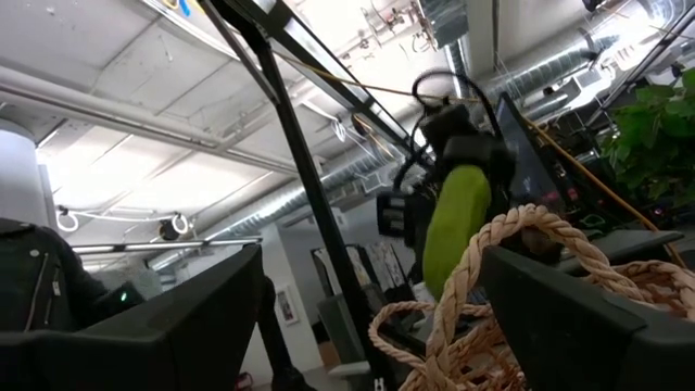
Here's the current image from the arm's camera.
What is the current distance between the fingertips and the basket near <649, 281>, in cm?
My estimate: 27.4 cm.
